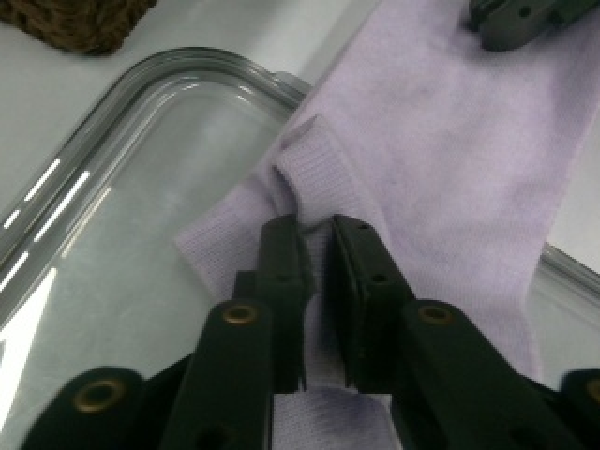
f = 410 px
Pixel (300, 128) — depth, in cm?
roughly 10 centimetres
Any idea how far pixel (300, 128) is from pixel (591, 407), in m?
roughly 0.08 metres
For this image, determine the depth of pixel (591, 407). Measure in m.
roughly 0.05 metres
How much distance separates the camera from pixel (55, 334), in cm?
roughly 10 centimetres
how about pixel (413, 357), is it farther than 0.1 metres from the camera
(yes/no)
no
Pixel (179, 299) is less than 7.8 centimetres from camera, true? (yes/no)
no
